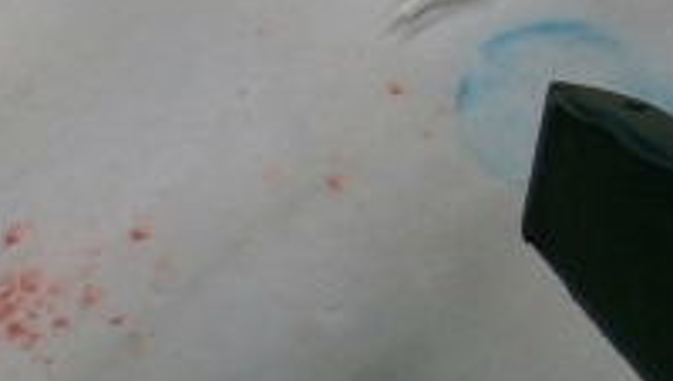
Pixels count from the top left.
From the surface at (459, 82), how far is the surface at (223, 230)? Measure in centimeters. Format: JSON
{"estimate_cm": 6.5}
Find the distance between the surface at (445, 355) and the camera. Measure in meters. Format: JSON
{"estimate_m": 0.140}
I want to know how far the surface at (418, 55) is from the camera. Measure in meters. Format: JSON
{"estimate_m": 0.182}
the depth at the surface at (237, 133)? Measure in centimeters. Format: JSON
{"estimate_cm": 17.5}
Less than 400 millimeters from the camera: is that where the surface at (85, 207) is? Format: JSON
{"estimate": true}
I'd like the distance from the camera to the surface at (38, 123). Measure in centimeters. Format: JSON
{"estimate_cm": 18.5}
